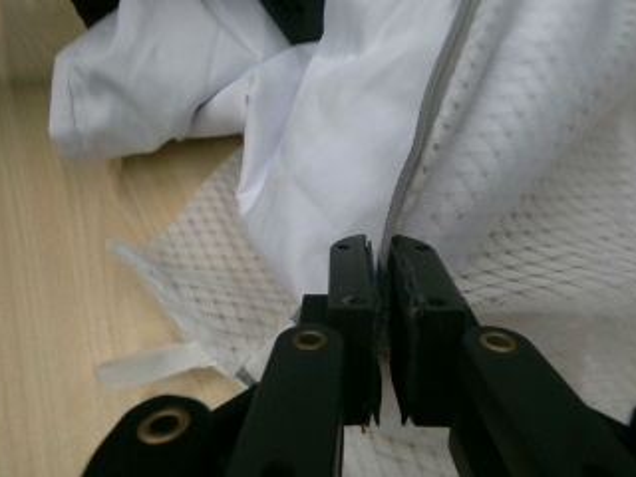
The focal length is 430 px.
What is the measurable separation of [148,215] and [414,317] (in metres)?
0.179

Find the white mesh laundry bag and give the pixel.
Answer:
[591, 199]

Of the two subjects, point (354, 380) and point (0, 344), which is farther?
point (0, 344)

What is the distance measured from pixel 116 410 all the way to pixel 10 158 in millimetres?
164

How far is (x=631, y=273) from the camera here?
173mm

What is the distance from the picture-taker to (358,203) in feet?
0.390

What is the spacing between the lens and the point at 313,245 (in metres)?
0.132

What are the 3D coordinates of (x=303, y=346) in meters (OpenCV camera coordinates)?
(-0.002, 0.017, 0.067)

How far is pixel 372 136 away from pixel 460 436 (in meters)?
0.081

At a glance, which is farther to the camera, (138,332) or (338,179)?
(138,332)

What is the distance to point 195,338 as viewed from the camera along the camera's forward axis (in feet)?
0.587

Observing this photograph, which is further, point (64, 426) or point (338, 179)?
point (64, 426)

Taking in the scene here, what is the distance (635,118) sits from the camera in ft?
0.666

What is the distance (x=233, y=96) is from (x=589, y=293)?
0.169m

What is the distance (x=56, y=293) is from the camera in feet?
0.655

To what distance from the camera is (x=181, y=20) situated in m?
0.183

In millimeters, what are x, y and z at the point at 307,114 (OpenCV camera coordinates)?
(-4, -43, 151)

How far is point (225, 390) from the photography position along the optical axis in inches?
6.63
